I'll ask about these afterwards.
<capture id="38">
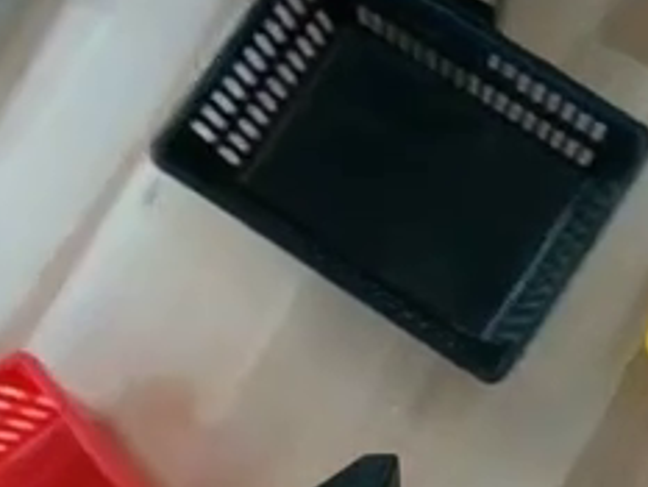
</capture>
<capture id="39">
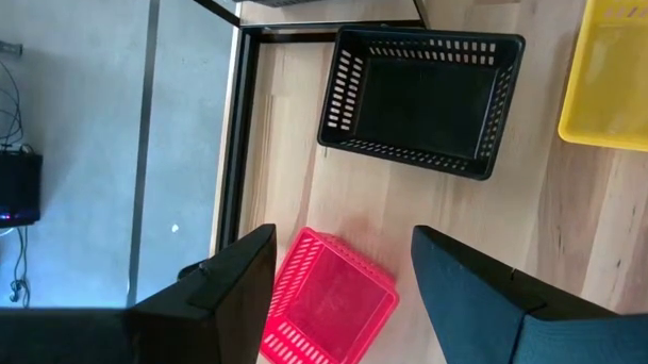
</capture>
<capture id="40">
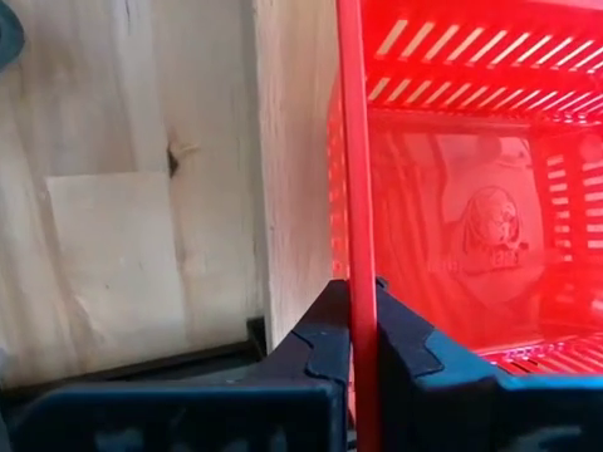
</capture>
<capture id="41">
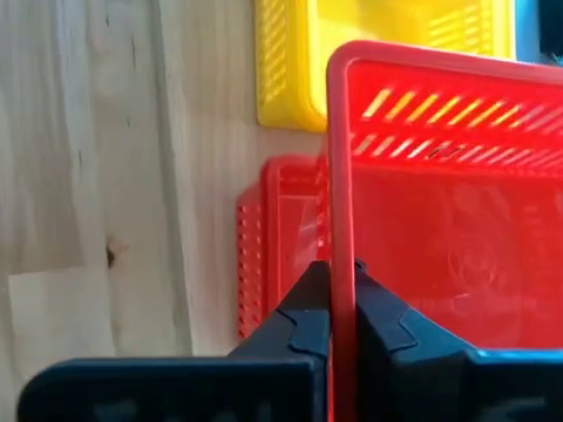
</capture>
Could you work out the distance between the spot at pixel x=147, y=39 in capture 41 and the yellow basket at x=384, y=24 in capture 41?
20.2cm

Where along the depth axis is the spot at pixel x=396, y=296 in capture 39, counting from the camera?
30.7cm

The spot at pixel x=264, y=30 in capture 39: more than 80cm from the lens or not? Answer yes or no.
no

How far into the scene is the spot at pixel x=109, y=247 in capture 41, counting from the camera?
22.5cm

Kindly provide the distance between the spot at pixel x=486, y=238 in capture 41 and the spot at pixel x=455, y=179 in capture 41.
3.0cm

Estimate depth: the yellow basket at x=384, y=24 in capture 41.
32.6cm

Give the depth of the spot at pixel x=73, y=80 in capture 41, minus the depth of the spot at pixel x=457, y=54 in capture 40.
7.2cm

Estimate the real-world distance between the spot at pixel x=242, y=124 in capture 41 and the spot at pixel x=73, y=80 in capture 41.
10.4cm

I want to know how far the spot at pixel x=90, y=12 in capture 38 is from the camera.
43.3cm

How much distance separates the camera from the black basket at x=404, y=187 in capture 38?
38.9cm

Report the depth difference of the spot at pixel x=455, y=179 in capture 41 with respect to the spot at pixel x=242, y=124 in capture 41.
-9.9cm

